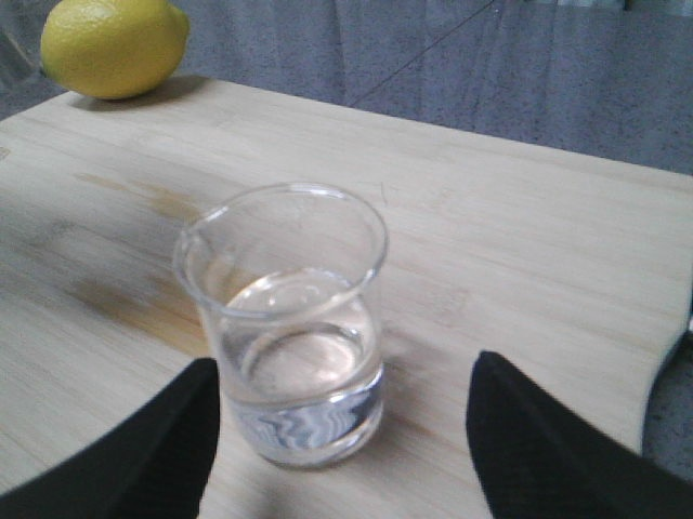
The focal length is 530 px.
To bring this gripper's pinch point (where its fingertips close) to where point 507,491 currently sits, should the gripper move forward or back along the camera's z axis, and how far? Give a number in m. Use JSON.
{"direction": "back", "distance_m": 0.020}

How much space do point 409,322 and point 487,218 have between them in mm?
71

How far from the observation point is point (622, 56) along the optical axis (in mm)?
416

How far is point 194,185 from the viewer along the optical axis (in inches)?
10.19

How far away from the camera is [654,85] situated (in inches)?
14.56

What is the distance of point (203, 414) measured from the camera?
0.335ft

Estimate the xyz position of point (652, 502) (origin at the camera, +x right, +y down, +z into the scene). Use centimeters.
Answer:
(3.7, 3.1, 6.5)

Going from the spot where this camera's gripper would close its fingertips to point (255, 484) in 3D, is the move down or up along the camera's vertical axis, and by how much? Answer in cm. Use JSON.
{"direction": "down", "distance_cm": 2.8}

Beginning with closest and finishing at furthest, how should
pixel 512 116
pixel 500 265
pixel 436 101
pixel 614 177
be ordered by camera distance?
1. pixel 500 265
2. pixel 614 177
3. pixel 512 116
4. pixel 436 101

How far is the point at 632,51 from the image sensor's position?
0.426 m

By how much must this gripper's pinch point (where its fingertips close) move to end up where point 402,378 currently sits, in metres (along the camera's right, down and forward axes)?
(0.015, 0.008, 0.045)

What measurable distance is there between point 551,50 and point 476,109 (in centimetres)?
13.4

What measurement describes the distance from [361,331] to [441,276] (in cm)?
7.5

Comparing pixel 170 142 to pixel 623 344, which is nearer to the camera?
pixel 623 344

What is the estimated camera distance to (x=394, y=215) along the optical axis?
232 millimetres

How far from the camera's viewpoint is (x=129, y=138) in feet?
0.985

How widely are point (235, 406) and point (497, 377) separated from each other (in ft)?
0.222

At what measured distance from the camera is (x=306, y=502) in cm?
13.1

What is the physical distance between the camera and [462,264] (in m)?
0.203

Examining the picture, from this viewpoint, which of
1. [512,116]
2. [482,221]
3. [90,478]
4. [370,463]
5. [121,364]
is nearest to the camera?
[90,478]

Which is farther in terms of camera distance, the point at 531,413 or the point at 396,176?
the point at 396,176

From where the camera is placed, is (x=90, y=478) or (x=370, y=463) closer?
(x=90, y=478)

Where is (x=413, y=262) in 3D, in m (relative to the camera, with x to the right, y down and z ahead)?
(0.024, 0.006, 0.206)

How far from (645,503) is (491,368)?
4.3 cm

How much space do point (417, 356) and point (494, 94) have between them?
0.855 ft

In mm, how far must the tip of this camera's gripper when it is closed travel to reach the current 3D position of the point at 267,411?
24

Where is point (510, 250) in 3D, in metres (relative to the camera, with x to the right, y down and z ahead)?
(0.063, 0.001, 0.209)
